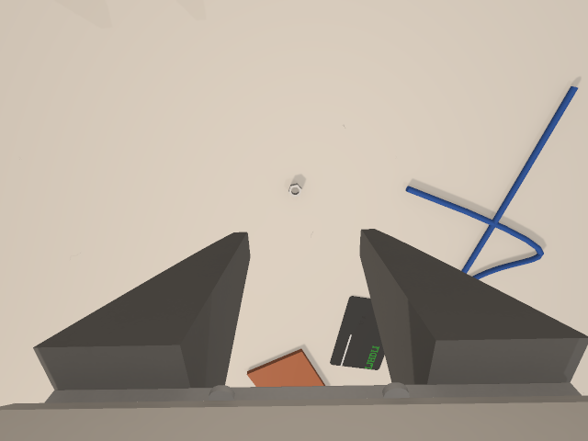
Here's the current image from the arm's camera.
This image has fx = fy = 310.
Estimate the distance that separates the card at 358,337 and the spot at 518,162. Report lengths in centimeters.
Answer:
21.2
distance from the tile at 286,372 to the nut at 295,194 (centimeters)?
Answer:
19.1
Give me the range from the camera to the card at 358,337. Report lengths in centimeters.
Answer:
31.1
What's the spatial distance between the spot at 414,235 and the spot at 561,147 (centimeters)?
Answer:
13.3
